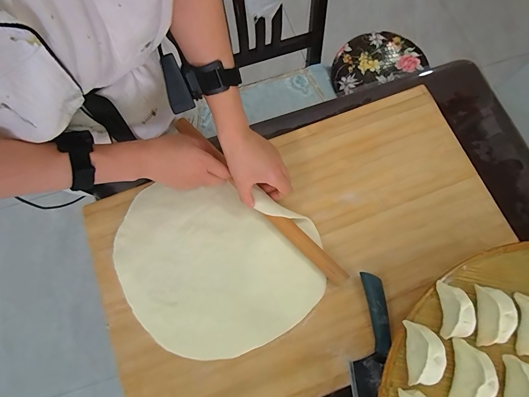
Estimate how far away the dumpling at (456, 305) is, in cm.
35.4
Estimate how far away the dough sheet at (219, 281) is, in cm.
48.4
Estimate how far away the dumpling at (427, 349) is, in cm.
34.2
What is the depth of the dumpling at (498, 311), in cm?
34.9
